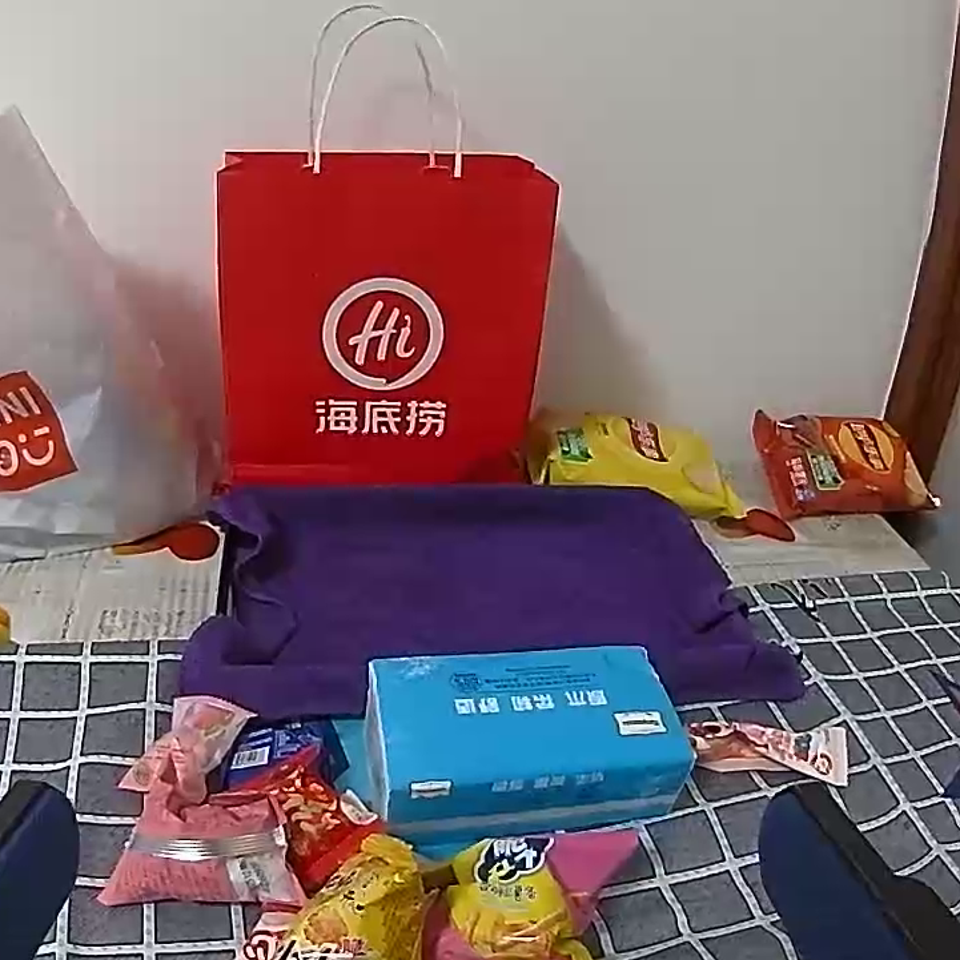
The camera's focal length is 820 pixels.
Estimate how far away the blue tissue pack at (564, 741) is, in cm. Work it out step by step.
Real span ~ 15.8 cm
Opposite edges: (366, 753), (687, 735)
Apparent span = sqrt((687 - 366)**2 + (753 - 735)**2) = 322 px
Depth = focal length * real span / apparent span = 820 * 15.8 / 322 = 40.2 cm
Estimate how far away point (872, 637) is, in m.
0.54
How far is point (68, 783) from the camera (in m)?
0.40
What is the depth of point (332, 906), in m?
0.29
